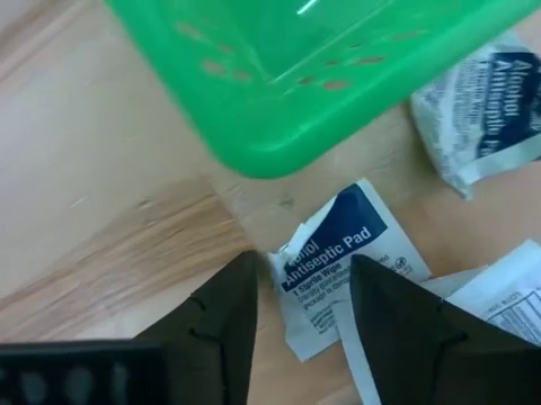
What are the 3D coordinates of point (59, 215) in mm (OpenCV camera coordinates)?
(-63, 4, 108)

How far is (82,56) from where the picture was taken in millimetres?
99

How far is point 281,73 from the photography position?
100 mm

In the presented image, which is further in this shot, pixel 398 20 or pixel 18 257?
pixel 18 257

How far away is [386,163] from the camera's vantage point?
0.105 m

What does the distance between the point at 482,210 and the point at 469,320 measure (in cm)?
5.4

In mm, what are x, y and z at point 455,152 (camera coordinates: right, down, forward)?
(52, -14, 101)

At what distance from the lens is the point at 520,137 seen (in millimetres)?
99

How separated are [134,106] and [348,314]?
8.8 cm

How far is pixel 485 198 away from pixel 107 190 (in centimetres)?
11.2

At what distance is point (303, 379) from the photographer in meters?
0.119

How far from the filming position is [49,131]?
0.103 metres

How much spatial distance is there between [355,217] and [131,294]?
73mm

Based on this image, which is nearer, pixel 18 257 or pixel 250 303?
pixel 250 303

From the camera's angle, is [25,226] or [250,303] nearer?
[250,303]

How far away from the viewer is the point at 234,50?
9.1 centimetres

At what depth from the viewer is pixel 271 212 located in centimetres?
10.8
